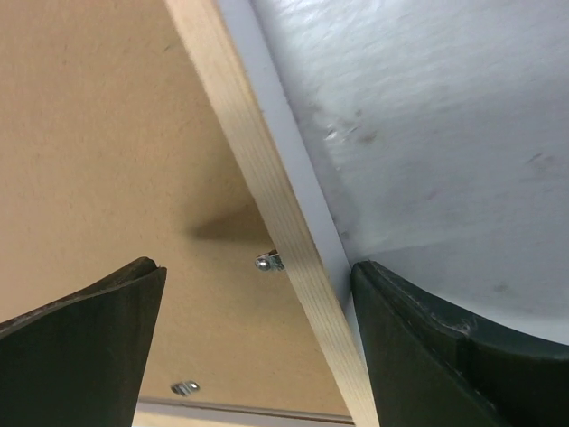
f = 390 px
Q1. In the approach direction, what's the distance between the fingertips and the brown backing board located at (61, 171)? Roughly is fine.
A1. 5 centimeters in the pointing direction.

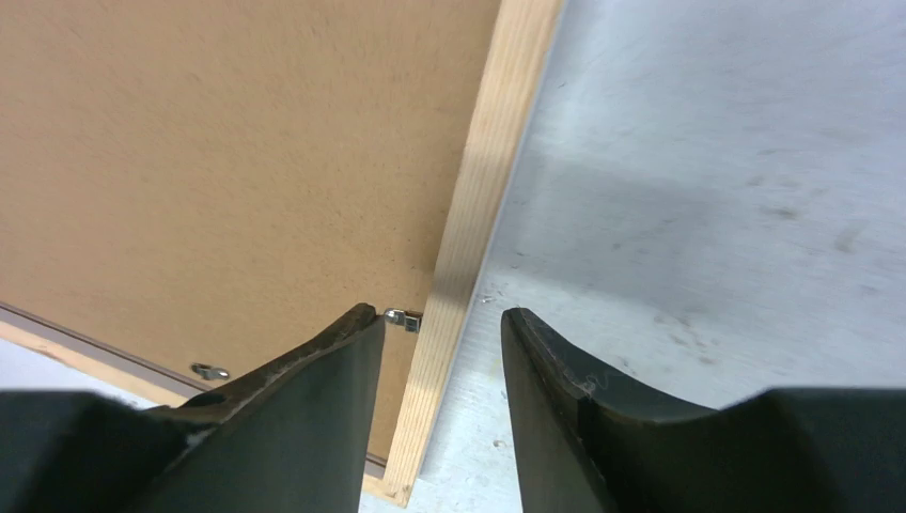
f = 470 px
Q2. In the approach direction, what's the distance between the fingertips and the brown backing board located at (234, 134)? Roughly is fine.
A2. 7 centimeters in the pointing direction.

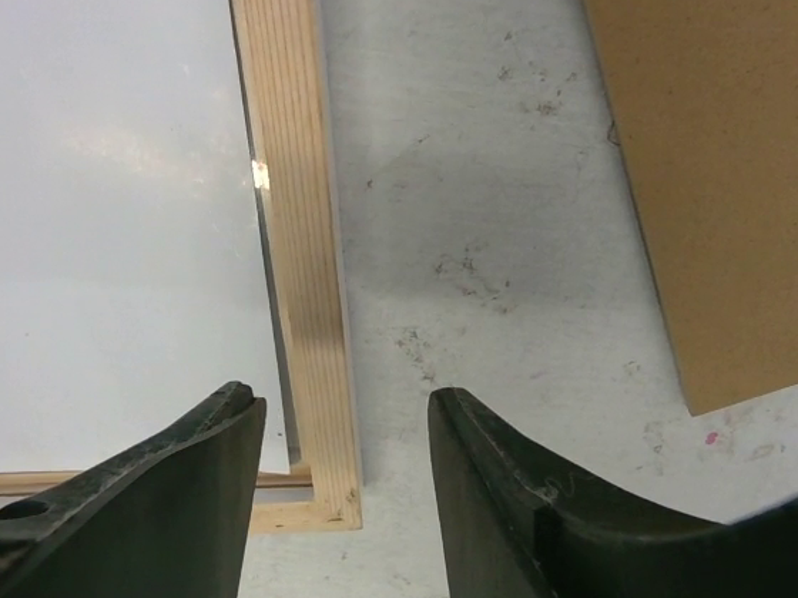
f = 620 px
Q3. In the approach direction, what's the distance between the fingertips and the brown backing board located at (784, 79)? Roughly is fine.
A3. 6 centimeters in the pointing direction.

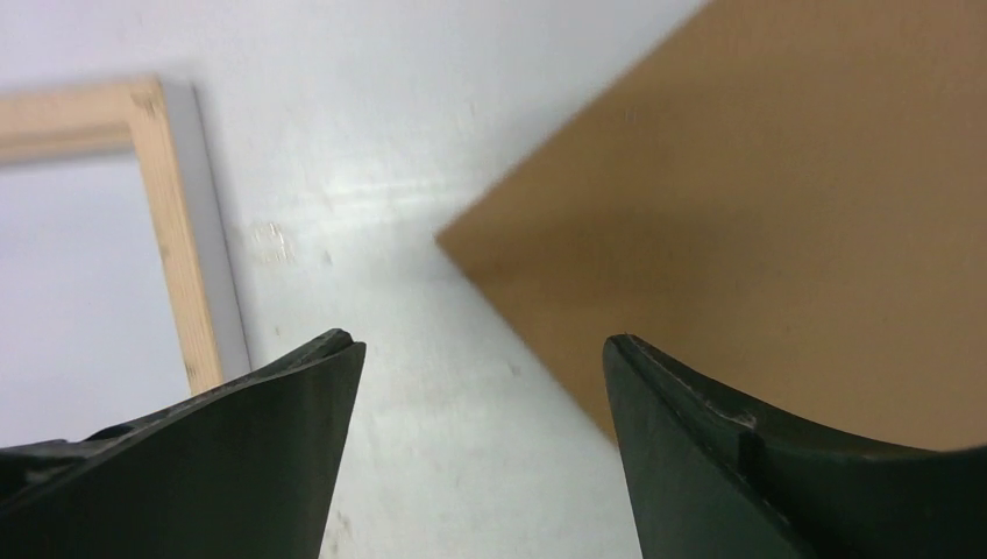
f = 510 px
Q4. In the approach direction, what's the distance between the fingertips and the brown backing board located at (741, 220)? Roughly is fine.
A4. 6 centimeters in the pointing direction.

